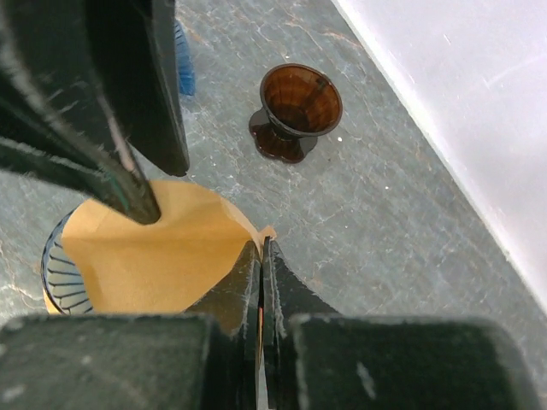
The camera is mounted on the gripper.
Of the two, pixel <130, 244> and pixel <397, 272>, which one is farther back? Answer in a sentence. That would be pixel <397, 272>.
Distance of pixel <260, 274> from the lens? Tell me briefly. About 109 mm from the camera.
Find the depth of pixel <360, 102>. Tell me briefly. 586 mm.
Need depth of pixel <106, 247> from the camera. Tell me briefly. Somewhere near 169 mm.
